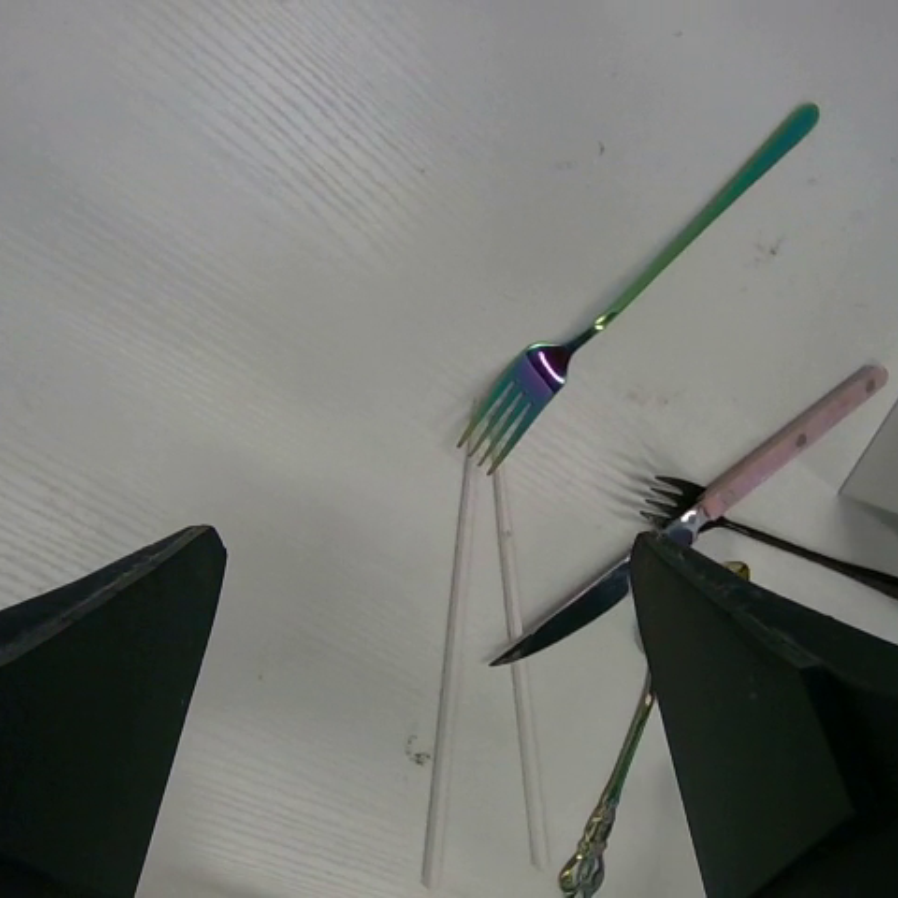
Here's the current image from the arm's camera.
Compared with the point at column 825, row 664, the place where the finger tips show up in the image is higher.
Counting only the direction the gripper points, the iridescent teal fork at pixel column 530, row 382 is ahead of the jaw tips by 13.1 centimeters.
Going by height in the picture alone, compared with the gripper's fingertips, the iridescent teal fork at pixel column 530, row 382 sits higher.
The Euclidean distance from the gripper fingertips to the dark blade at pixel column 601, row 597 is 20.0 centimeters.
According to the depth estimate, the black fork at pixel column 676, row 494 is 33.5 centimeters from the camera.
